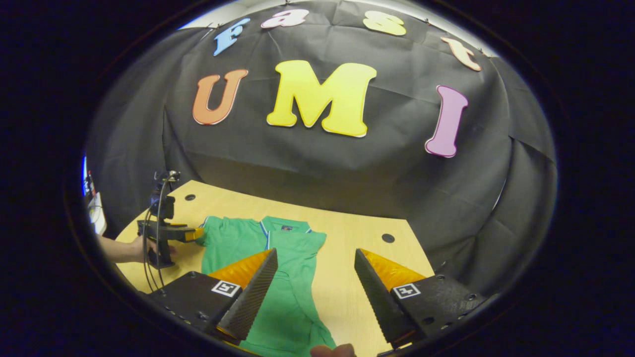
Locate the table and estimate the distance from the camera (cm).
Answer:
(357, 232), 55.7 cm

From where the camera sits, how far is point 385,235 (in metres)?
0.552

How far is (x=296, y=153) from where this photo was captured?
54.6cm

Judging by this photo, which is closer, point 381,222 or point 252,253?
point 252,253

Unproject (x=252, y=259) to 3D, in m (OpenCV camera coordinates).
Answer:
(-0.058, 0.076, 0.114)

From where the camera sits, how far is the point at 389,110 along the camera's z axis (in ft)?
1.430

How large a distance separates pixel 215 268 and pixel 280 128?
53.9 centimetres

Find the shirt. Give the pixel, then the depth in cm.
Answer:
(283, 297), 26.5 cm

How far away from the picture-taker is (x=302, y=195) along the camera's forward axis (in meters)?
0.646

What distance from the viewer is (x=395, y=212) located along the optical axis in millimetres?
645

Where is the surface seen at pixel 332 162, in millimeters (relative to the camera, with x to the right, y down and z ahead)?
(48, -77, 542)

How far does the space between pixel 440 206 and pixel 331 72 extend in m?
0.747

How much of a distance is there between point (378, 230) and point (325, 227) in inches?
8.59

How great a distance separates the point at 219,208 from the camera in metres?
0.542

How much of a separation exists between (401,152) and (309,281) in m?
0.530

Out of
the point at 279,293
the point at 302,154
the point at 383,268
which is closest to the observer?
the point at 383,268

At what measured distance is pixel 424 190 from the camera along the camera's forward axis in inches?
21.69

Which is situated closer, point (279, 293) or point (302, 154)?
point (279, 293)

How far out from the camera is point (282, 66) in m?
0.415
